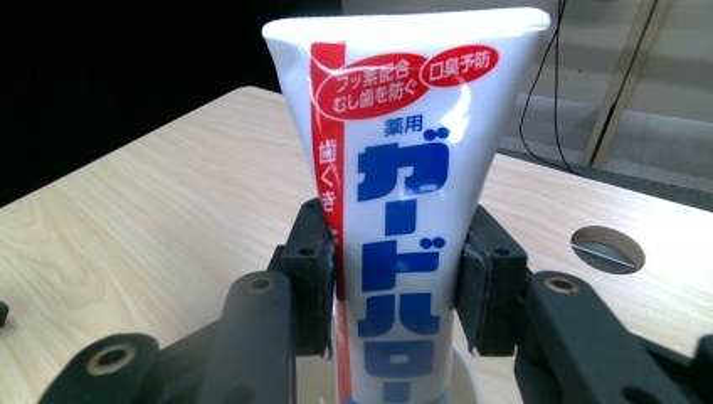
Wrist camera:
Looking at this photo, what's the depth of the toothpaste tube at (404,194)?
3.0 inches.
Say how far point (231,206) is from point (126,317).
5.3 inches.
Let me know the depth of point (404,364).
3.6 inches.
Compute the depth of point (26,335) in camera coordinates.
11.2 inches.
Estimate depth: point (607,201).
12.5 inches.
